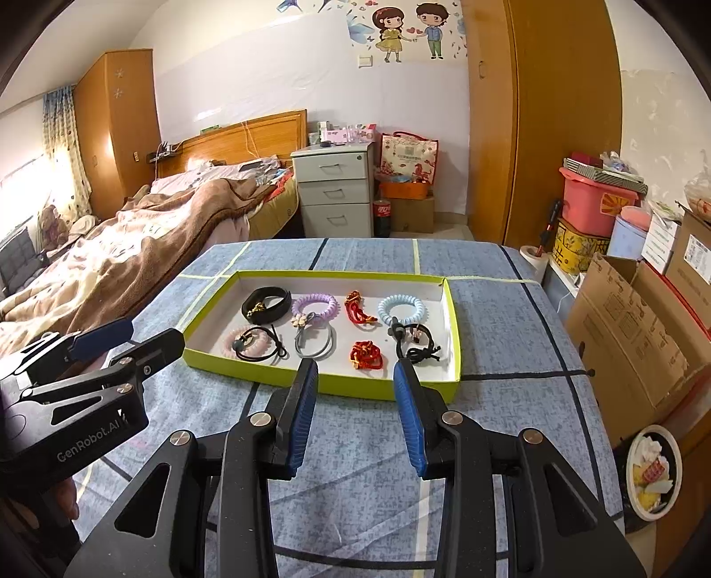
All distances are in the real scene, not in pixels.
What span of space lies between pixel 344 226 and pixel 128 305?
1.162 metres

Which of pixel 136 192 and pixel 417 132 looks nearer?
pixel 417 132

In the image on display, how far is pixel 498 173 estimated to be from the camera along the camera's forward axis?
0.956 m

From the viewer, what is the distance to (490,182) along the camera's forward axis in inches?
42.44

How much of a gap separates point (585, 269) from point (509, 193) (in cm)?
42.6

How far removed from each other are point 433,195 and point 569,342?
1645 millimetres

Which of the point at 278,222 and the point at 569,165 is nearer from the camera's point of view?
the point at 569,165

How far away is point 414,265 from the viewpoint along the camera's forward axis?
0.386 metres

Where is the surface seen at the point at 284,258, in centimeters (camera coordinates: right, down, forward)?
(-11.3, -6.5, 43.2)

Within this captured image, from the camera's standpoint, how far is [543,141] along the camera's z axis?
27.53 inches

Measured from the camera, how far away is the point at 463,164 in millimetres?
1516

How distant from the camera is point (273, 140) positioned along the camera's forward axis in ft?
5.025

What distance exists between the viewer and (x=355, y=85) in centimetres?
133.6

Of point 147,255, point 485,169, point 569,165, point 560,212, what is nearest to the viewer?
point 147,255

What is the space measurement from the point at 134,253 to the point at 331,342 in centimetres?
88.6

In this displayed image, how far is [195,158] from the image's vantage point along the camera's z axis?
1.674 metres

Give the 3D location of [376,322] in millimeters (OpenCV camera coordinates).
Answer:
(25, 25, 294)

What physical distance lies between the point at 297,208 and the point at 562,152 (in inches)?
51.03

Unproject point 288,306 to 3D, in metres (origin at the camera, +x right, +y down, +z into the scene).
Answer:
(-0.078, 0.009, 0.319)

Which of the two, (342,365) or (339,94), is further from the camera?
(339,94)

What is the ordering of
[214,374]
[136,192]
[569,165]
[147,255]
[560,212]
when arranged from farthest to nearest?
[136,192] → [560,212] → [569,165] → [147,255] → [214,374]

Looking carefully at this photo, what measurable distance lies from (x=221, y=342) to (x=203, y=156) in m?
2.051

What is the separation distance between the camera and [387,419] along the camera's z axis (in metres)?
0.204
